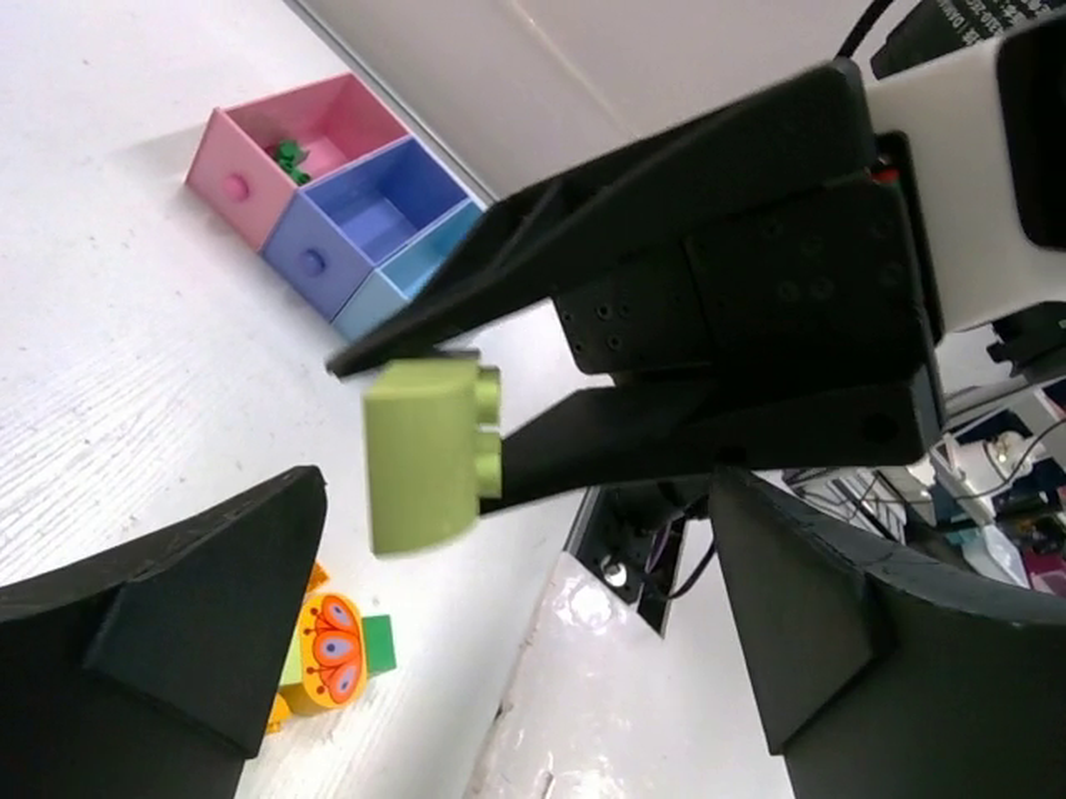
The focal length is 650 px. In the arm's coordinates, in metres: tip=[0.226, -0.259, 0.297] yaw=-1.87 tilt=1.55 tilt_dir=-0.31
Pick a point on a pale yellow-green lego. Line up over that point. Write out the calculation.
Pale yellow-green lego: at (435, 465)
Spot straight below the gripper: (497, 490)
Gap right in the picture: about -0.026 m
Gap up in the picture: about -0.011 m (measured parallel to the ground, though from here the point appears above the landing spot)
Picture right, in the arm's axes = (cos(yaw), sin(yaw)) = (cos(-1.87), sin(-1.87)) = (-0.295, -0.956)
Picture up, in the arm's axes = (-sin(yaw), cos(yaw)) = (0.956, -0.295)
Move = gap right * picture right + gap up * picture up = -0.026 * (-0.295, -0.956) + (-0.011) * (0.956, -0.295) = (-0.003, 0.028) m
Goal = tip + move = (0.226, -0.259) + (-0.003, 0.028) = (0.223, -0.231) m
Length of the move = sqrt((-0.003)^2 + 0.028^2) = 0.028 m
Lined up before the move (within 0.02 m)? 0.028 >= 0.02, so no
